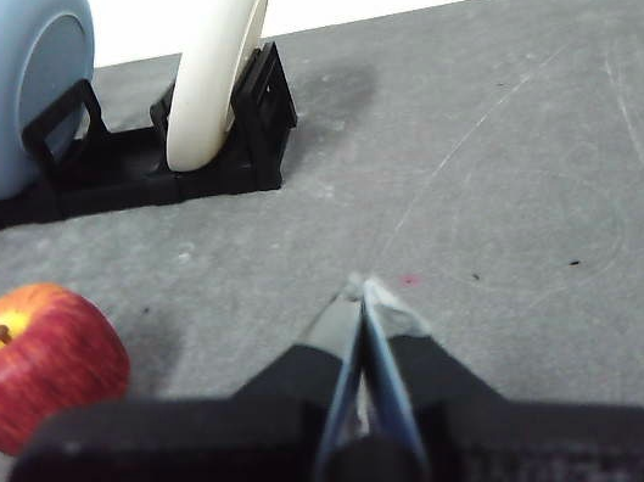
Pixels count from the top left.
(1) If the end effector travels 3 cm straight along where it's pointed, does it stop short of the apple?
A: No
B: Yes
Solution: B
(2) how far is the blue plate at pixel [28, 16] in front of gripper along the direction its pointing
A: 7.2 cm
B: 27.9 cm
C: 14.2 cm
D: 54.8 cm
Solution: B
(3) how far sideways is the blue plate from the tool tip
A: left 22.8 cm
B: right 22.8 cm
Solution: A
(4) What lateral correction lines the TCP up with the apple?
A: left 13.2 cm
B: right 13.2 cm
Solution: A
